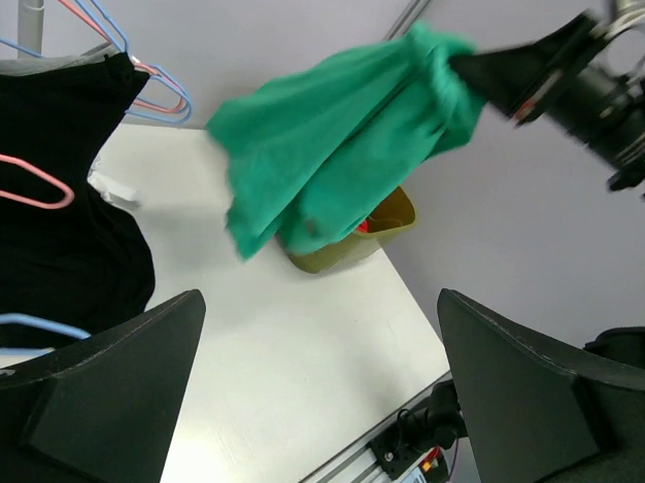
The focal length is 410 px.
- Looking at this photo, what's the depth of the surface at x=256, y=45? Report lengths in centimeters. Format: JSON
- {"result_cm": 83.1}
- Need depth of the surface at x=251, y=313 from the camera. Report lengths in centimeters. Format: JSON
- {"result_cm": 68.5}
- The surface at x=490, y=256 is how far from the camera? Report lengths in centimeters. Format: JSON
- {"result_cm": 91.3}
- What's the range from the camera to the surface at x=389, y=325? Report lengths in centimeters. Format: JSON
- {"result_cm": 87.4}
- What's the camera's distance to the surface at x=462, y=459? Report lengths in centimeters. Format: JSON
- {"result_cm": 76.7}
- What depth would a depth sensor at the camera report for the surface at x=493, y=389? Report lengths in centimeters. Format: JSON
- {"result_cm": 10.1}
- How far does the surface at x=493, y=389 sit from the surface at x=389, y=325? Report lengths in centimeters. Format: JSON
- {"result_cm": 79.4}
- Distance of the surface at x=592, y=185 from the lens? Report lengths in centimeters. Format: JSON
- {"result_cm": 75.7}
